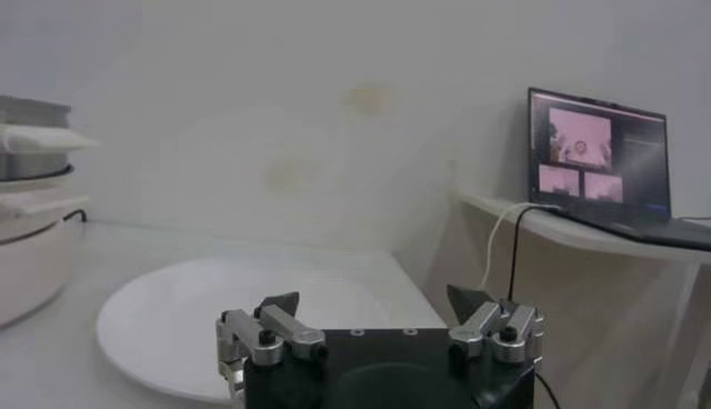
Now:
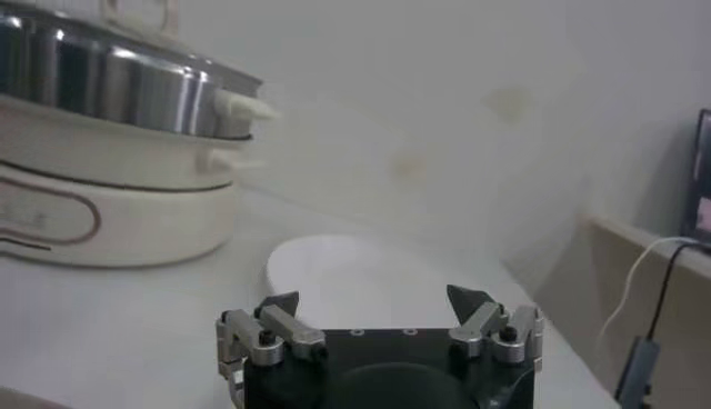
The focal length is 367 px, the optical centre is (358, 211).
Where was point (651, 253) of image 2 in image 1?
[503, 221]
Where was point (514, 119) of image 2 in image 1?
[375, 114]
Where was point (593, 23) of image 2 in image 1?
[428, 19]
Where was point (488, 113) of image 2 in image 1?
[349, 112]
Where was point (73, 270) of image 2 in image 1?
out of view
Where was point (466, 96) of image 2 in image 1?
[325, 97]
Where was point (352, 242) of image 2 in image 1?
[221, 264]
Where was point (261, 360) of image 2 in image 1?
on the gripper
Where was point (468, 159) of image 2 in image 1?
[339, 158]
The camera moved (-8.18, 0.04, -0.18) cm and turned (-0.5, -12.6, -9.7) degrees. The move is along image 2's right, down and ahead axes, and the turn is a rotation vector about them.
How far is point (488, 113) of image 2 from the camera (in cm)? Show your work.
In image 1: (349, 112)
Lens distortion: small
With the camera's turn undone = (349, 112) rotated by (0.5, 12.6, 9.7) degrees = (448, 113)
Disparity in x = 448 - 488 = -40 px
Pixels from centre = 448 - 358 = 90 px
Depth = (focal length * move right - pixels from centre * move ahead) / disparity = (367 * (-8.18) - 90 * (-0.18)) / (-40) = (-3002.06 - (-16.2)) / (-40) = -2985.86 / (-40) = 74.6 cm
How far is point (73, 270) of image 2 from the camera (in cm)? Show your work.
In image 1: out of view, so can't triangulate
Depth by eye ~ 35.6 cm
